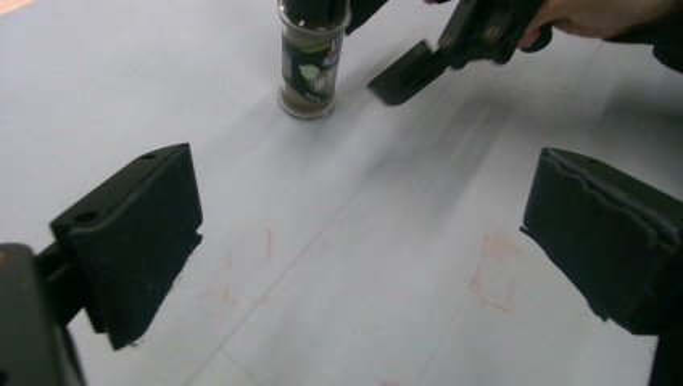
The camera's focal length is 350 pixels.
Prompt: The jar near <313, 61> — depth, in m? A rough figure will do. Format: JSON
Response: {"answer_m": 0.21}

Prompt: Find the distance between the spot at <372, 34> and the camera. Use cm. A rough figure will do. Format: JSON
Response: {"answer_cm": 31}

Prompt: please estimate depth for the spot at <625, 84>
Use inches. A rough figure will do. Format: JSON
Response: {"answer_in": 13}

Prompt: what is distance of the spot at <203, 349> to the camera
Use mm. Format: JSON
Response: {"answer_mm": 176}

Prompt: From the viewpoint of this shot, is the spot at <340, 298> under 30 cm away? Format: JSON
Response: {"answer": true}

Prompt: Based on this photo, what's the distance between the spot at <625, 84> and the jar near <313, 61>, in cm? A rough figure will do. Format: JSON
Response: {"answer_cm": 31}

